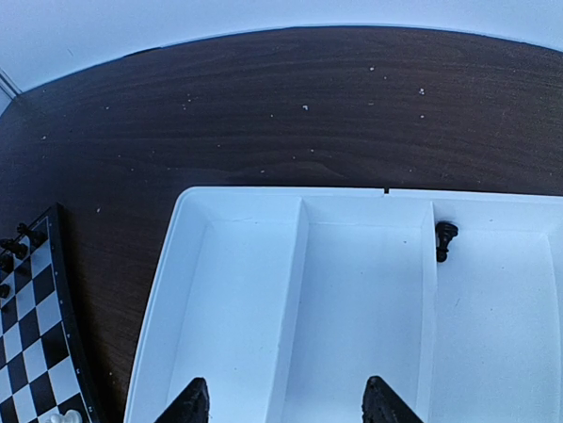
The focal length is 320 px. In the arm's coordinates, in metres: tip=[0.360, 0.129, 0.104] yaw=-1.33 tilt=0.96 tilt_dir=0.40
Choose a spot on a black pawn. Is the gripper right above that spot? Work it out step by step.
Black pawn: at (447, 230)
Where the gripper would land: (320, 392)
Gap right in the image ≈ 0.090 m
Gap up in the image ≈ 0.090 m
Image right, in the arm's axes = (cos(yaw), sin(yaw)) = (cos(-1.33), sin(-1.33)) = (0.238, -0.971)
Image up, in the arm's axes = (-sin(yaw), cos(yaw)) = (0.971, 0.238)
Move = gap right × image right + gap up × image up = 0.090 × (0.238, -0.971) + 0.090 × (0.971, 0.238) = (0.109, -0.066) m
New position = tip + move = (0.360, 0.129) + (0.109, -0.066) = (0.469, 0.063) m
Distance to move = √(0.109² + (-0.066)²) = 0.127 m
Lined up (within 0.02 m)? 0.127 ≥ 0.02, so no
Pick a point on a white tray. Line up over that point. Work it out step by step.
White tray: at (294, 294)
Where the gripper would land: (320, 392)
Gap right in the image ≈ -0.012 m
Gap up in the image ≈ 0.060 m
Image right, in the arm's axes = (cos(yaw), sin(yaw)) = (cos(-1.33), sin(-1.33)) = (0.238, -0.971)
Image up, in the arm's axes = (-sin(yaw), cos(yaw)) = (0.971, 0.238)
Move = gap right × image right + gap up × image up = -0.012 × (0.238, -0.971) + 0.060 × (0.971, 0.238) = (0.055, 0.026) m
New position = tip + move = (0.360, 0.129) + (0.055, 0.026) = (0.415, 0.155) m
Distance to move = √(0.055² + 0.026²) = 0.061 m
Lined up before moving (within 0.02 m)? 0.061 ≥ 0.02, so no
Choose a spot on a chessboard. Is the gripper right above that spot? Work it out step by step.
Chessboard: at (33, 377)
Where the gripper would land: (320, 392)
Gap right in the image ≈ -0.238 m
Gap up in the image ≈ -0.013 m, after correcting for the viewing angle (in raw pixels, the point is above the landing spot)
Image right, in the arm's axes = (cos(yaw), sin(yaw)) = (cos(-1.33), sin(-1.33)) = (0.238, -0.971)
Image up, in the arm's axes = (-sin(yaw), cos(yaw)) = (0.971, 0.238)
Move = gap right × image right + gap up × image up = -0.238 × (0.238, -0.971) + (-0.013) × (0.971, 0.238) = (-0.069, 0.228) m
New position = tip + move = (0.360, 0.129) + (-0.069, 0.228) = (0.291, 0.357) m
Distance to move = √((-0.069)² + 0.228²) = 0.238 m
Lined up (within 0.02 m)? 0.238 ≥ 0.02, so no
